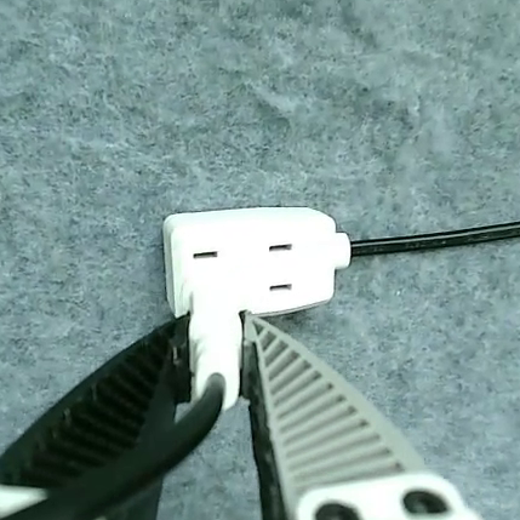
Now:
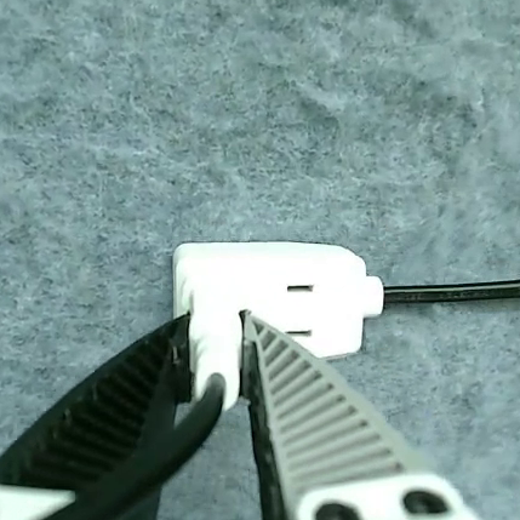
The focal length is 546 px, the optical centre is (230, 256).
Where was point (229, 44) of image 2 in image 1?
[194, 49]
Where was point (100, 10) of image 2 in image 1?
[79, 17]
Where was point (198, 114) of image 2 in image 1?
[164, 112]
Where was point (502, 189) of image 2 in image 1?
[435, 185]
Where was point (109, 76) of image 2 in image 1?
[86, 76]
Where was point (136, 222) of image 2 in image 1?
[105, 208]
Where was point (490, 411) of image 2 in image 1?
[424, 384]
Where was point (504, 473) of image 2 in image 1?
[437, 442]
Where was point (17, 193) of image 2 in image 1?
[0, 179]
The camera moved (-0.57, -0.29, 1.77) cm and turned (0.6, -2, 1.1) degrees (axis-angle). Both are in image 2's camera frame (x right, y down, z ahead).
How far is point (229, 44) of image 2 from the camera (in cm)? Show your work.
In image 1: (194, 49)
Lens distortion: small
Corrected for the turn = (194, 49) rotated by (-0.6, 2, -1.1) degrees = (209, 56)
Parallax in x = 209 - 229 = -20 px
Pixels from centre = 209 - 230 = -21 px
Depth = (focal length * move right - pixels from centre * move ahead) / parallax = (546 * (-0.57) - (-21) * 1.77) / (-20) = (-311.22 - (-37.17)) / (-20) = -274.05 / (-20) = 13.7 cm
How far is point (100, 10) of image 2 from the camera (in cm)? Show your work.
In image 1: (79, 17)
Lens distortion: small
Corrected for the turn = (79, 17) rotated by (-0.6, 2, -1.1) degrees = (96, 29)
Parallax in y = 29 - 10 = 19 px
Pixels from centre = 29 - 256 = -227 px
Depth = (focal length * move down - pixels from centre * move ahead) / parallax = (546 * (-0.29) - (-227) * 1.77) / 19 = (-158.34 - (-401.79)) / 19 = 243.45 / 19 = 12.8 cm
